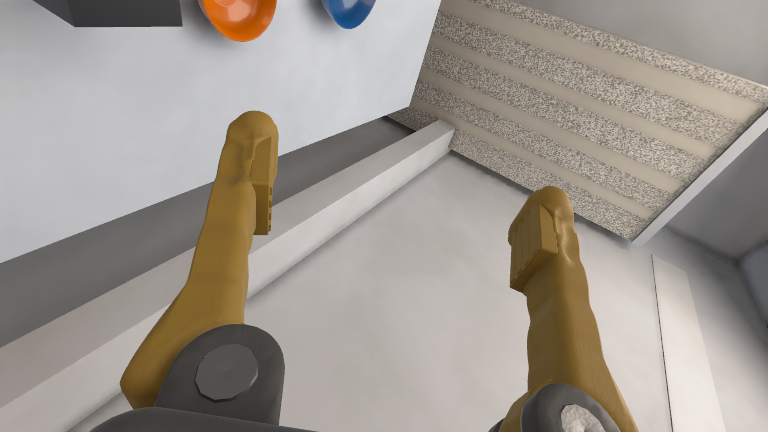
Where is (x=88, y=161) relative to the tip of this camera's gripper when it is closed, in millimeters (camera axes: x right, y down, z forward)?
(-449, -66, 351)

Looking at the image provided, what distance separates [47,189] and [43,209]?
33 millimetres

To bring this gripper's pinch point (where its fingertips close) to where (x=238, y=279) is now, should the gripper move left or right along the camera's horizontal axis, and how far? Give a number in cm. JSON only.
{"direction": "left", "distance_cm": 4.0}

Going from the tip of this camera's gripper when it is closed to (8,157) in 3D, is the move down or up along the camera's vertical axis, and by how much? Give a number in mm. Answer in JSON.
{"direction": "up", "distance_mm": 58}

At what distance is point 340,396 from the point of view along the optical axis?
747mm

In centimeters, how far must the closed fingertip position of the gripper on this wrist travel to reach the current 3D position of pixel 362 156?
149.1

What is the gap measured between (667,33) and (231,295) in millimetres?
2128

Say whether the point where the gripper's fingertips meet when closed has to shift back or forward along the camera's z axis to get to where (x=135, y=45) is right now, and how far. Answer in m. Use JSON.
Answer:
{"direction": "forward", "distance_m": 0.324}

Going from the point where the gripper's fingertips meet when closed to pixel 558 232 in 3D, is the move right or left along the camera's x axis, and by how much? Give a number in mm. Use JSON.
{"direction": "right", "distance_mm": 52}

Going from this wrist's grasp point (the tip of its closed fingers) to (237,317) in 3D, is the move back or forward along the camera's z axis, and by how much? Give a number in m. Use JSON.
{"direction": "back", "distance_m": 0.070}

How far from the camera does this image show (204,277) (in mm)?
68

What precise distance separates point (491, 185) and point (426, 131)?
1.467 ft

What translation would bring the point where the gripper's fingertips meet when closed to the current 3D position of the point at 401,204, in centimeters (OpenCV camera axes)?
(6.6, -3.3, 123.8)

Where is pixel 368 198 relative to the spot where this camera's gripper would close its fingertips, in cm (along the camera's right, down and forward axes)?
(-6.6, -5.0, 108.5)

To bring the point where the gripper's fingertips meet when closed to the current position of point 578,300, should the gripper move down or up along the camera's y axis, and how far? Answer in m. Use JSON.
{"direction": "down", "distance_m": 0.039}

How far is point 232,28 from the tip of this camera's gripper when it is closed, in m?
0.561

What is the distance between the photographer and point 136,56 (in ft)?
1.532

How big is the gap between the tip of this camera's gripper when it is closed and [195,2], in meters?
0.557

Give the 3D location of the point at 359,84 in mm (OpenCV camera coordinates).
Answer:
(-73, -389, 963)

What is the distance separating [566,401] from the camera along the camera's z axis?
6.3cm
